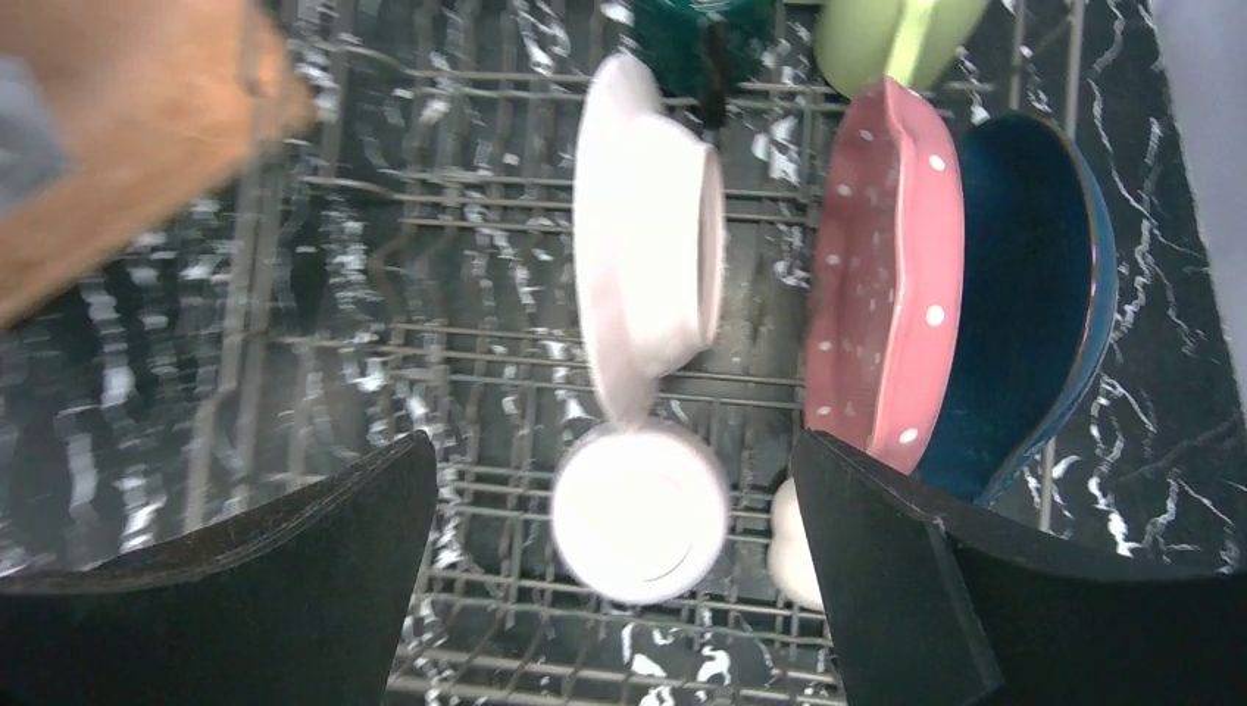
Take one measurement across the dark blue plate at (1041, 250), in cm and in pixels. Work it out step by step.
Real span ~ 15.7 cm
Opposite edges: (1001, 491), (1051, 123)
Apparent span = sqrt((1051 - 1001)**2 + (491 - 123)**2) = 371 px
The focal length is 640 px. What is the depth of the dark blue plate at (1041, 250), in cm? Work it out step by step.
Depth = focal length * real span / apparent span = 640 * 15.7 / 371 = 27.1 cm
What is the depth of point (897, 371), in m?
0.213
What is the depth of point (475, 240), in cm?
42.4
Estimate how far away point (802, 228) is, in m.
0.402
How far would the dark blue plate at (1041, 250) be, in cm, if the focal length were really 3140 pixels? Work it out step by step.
Depth = focal length * real span / apparent span = 3140 * 15.7 / 371 = 132.9 cm
